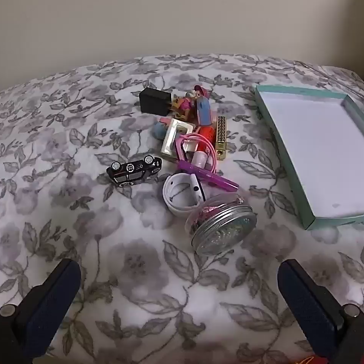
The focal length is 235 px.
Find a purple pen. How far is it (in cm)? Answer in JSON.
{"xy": [209, 176], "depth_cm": 28.2}
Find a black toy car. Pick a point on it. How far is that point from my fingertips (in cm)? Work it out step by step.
Where the fingertips would meet: at (177, 255), depth ≈ 13.1 cm
Black toy car: at (135, 170), depth ≈ 29.2 cm
Ahead = object depth − fingertip depth = 29.2 − 13.1 = 16.1 cm
Right of the fingertips ≈ -5.3 cm
Down from the fingertips ≈ -6.4 cm
Total distance = √(ahead² + right² + down²) = √(16.1² + (-5.3)² + (-6.4)²) = 18.1 cm
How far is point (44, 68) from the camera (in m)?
0.610
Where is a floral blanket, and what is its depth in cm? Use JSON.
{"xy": [27, 199], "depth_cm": 31.1}
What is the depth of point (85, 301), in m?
0.221
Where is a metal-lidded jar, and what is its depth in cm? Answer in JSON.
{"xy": [222, 227], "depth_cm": 20.8}
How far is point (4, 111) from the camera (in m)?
0.512
